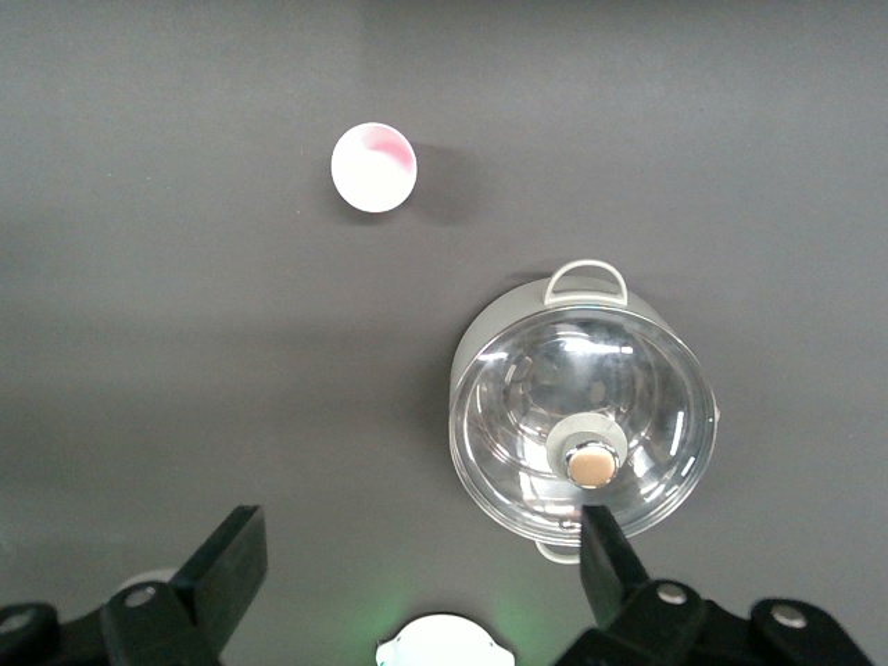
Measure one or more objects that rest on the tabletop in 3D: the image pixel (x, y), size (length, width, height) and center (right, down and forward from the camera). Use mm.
white round cup: [373, 165], [78, 73, 67], [-63, -162, 527] mm

